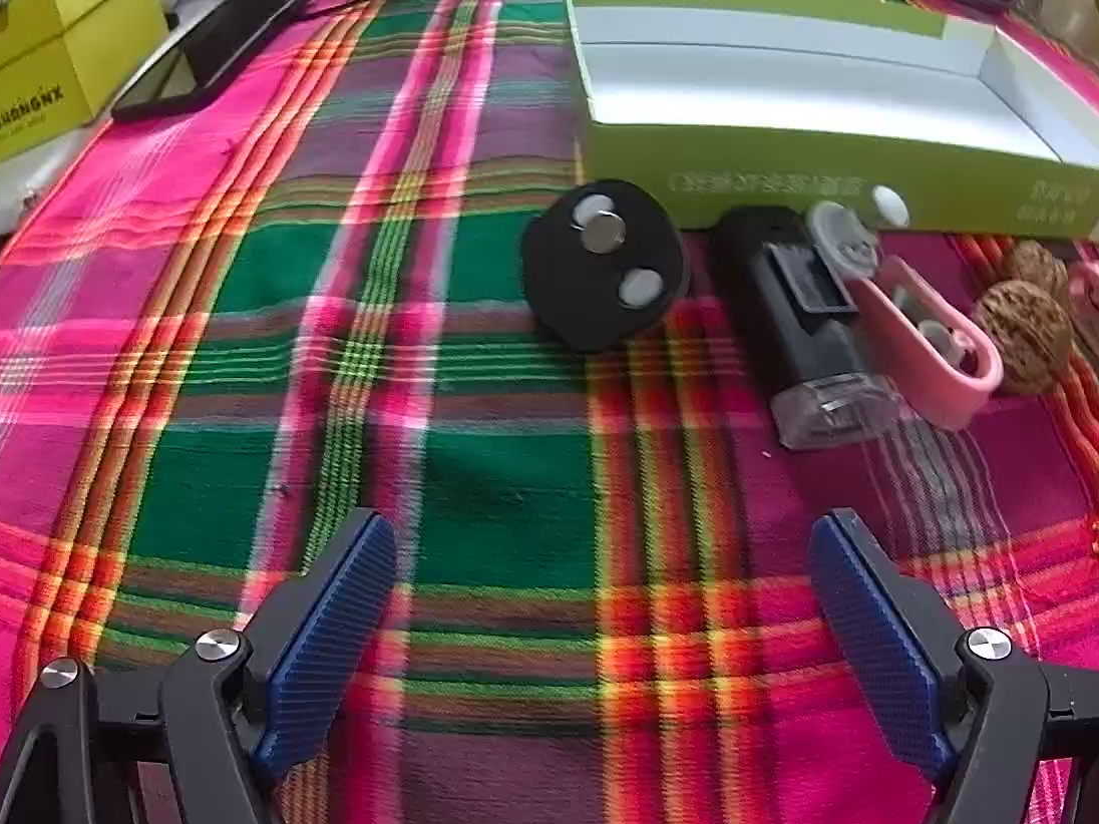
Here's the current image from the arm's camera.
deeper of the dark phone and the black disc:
the dark phone
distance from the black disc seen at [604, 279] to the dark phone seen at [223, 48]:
29 cm
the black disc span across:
4 cm
